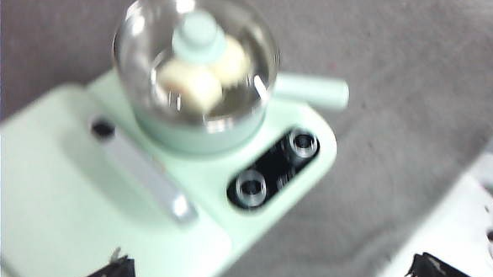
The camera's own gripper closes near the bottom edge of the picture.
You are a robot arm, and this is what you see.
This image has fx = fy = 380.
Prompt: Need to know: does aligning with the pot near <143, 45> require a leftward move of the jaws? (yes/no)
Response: Yes.

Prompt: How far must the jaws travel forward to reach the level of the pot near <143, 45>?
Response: 0.301 metres.

